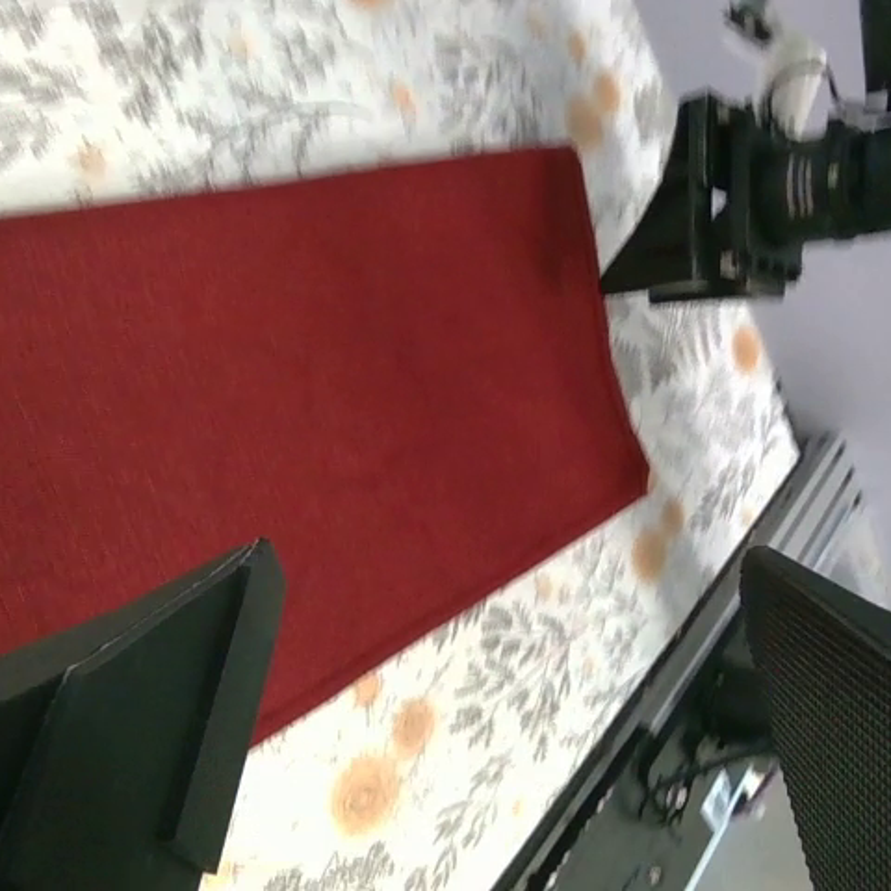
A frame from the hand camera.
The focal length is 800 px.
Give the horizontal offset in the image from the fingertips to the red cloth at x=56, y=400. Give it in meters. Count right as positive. -0.180
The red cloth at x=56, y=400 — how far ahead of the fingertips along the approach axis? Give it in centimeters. 13.6
